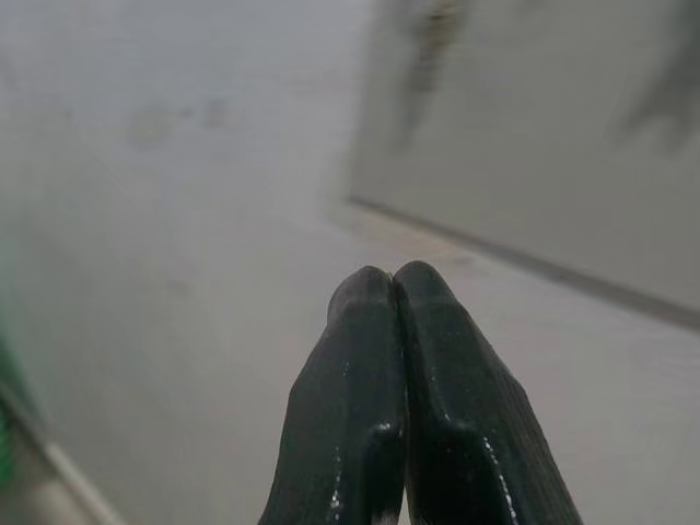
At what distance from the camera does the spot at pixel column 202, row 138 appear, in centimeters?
38.1 cm from the camera.
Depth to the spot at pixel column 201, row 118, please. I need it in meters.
It's 0.375 m away.
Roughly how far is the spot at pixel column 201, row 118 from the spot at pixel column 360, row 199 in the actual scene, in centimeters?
16.7 cm or so.
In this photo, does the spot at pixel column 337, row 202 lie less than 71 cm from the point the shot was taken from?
yes
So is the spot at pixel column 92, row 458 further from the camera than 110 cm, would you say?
no
